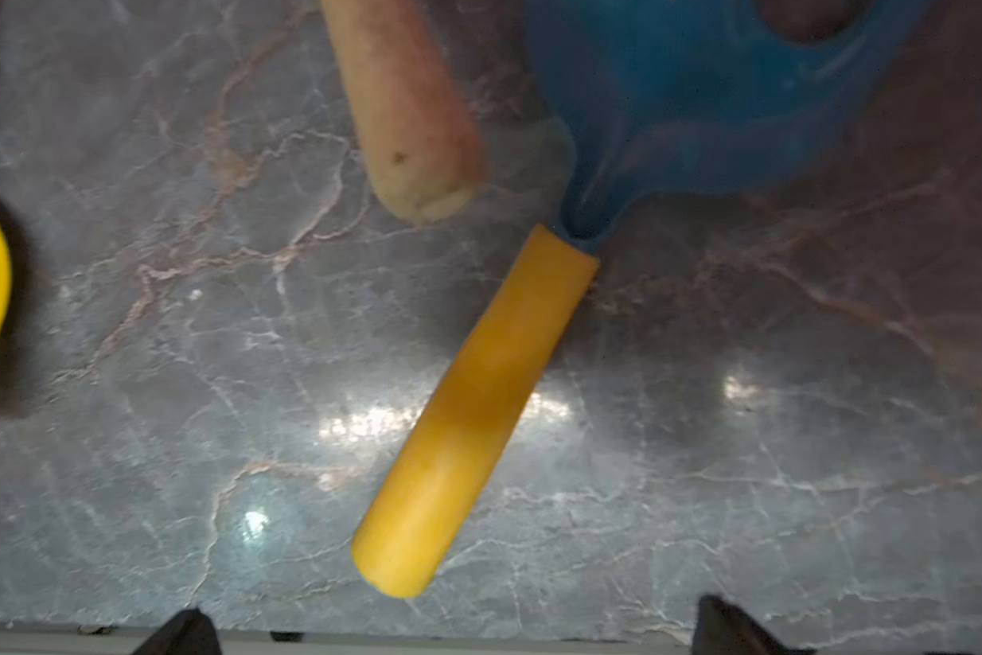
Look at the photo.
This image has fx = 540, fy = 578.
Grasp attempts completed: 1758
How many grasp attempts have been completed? A total of 1758 grasp attempts have been completed.
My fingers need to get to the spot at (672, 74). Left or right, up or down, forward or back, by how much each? Relative to the gripper's fingertips, the spot at (672, 74) is positioned 4.7 cm right, 8.3 cm up and 6.6 cm forward.
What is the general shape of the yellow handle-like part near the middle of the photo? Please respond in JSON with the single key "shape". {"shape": "cylindrical"}
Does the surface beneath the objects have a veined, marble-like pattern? Yes, the surface has a veined, marble-like pattern.
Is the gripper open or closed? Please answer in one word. Open
